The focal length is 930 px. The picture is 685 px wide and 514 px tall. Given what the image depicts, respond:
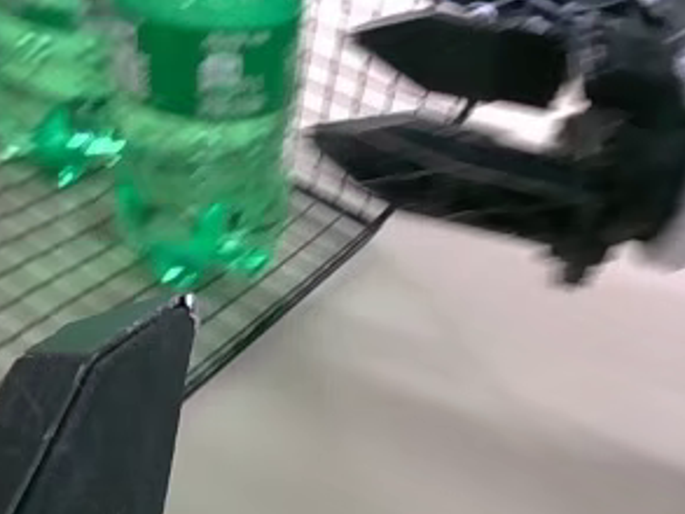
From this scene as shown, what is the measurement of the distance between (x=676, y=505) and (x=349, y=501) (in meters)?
0.115

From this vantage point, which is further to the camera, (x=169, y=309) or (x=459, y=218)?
(x=459, y=218)

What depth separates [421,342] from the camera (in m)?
0.347

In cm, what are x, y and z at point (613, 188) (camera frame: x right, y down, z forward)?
(7.8, -2.0, 26.0)

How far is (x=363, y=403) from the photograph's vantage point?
12.40 inches

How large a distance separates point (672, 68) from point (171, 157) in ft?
0.518

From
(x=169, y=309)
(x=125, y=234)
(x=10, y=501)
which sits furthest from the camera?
(x=125, y=234)

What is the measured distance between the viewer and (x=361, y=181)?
287mm

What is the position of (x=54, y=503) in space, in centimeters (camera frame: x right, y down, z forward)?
(-2.1, 1.8, 6.8)

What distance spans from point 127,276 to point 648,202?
7.20 inches

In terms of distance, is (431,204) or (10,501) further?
(431,204)

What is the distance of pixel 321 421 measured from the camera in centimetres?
30.4

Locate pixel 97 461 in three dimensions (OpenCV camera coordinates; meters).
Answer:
(-0.019, 0.016, 0.076)

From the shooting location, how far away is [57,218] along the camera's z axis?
0.360 meters

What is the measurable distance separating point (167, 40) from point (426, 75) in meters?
0.090

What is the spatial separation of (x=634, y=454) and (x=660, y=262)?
3.12 inches

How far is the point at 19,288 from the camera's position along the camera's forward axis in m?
0.325

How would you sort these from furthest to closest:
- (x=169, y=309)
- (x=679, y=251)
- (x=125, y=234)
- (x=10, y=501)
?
(x=125, y=234)
(x=679, y=251)
(x=169, y=309)
(x=10, y=501)

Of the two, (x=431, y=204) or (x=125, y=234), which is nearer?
(x=431, y=204)

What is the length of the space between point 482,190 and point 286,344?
0.101 metres

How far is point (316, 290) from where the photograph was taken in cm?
35.9

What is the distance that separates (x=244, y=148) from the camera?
1.005ft

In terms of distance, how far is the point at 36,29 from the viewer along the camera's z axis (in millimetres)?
332
